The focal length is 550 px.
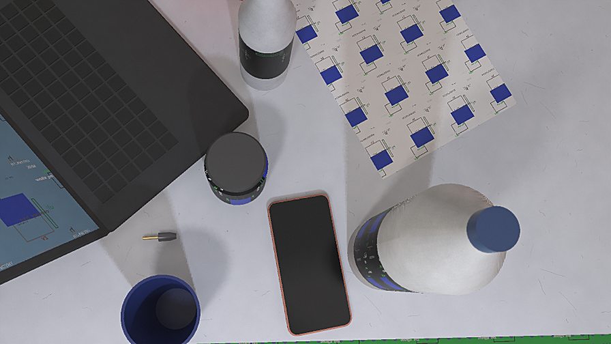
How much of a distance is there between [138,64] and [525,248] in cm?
52.6

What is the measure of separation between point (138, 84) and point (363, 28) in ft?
0.965

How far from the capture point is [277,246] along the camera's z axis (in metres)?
0.640

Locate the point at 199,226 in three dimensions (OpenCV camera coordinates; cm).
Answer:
(-12.5, 6.4, 64.4)

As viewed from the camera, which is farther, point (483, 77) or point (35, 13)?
point (483, 77)

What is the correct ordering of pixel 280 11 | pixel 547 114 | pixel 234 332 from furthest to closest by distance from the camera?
pixel 547 114 > pixel 234 332 > pixel 280 11

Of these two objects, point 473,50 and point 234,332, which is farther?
point 473,50

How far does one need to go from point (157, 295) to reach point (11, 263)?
0.521 ft

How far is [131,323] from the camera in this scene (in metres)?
0.525

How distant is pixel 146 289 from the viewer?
0.548m

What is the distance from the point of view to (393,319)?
64.6cm

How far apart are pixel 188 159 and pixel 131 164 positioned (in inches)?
2.55

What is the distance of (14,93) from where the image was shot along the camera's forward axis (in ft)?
2.100

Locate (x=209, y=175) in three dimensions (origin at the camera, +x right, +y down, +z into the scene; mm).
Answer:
(-98, 4, 561)

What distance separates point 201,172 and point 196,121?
6.1 cm

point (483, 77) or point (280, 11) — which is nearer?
point (280, 11)

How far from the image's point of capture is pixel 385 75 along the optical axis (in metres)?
0.705

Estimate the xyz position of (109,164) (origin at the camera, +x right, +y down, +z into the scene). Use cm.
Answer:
(-22.7, -0.8, 63.4)

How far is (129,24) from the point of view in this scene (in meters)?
0.671

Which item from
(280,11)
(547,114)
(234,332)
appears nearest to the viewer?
(280,11)

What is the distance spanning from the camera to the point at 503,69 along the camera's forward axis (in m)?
0.724

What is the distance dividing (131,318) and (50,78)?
0.308m

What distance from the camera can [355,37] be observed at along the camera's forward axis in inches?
27.99
